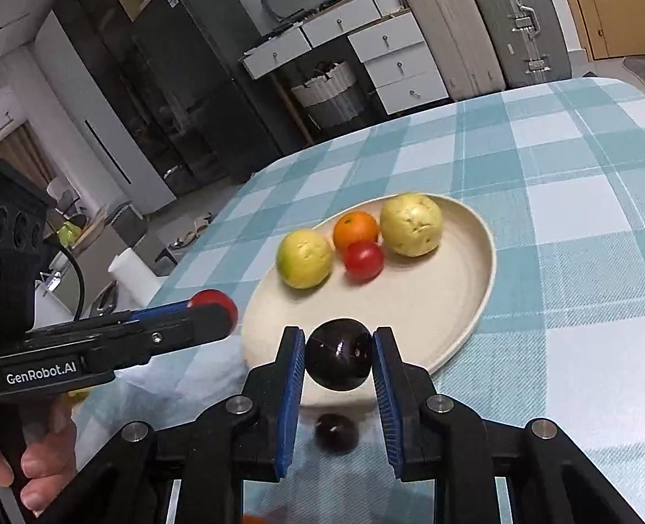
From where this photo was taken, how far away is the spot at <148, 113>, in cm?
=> approximately 232.5 cm
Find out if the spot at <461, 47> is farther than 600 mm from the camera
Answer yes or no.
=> yes
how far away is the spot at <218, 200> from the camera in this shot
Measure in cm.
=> approximately 237.7 cm
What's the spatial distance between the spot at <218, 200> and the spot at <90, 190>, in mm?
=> approximately 1667 mm
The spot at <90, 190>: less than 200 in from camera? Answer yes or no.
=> yes
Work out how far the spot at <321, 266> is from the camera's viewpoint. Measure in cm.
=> approximately 27.9 cm
